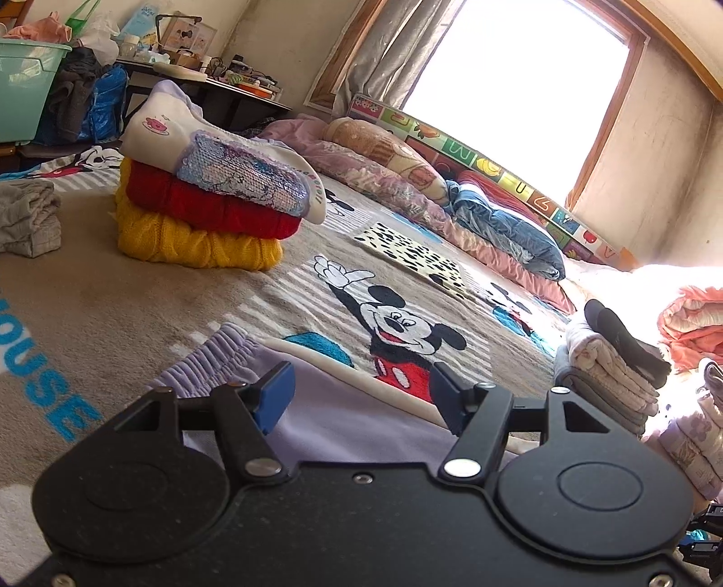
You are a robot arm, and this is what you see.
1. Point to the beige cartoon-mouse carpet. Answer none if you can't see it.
(135, 289)
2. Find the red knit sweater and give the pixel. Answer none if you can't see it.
(213, 202)
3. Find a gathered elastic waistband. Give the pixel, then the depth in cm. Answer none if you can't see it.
(212, 361), 16.1 cm
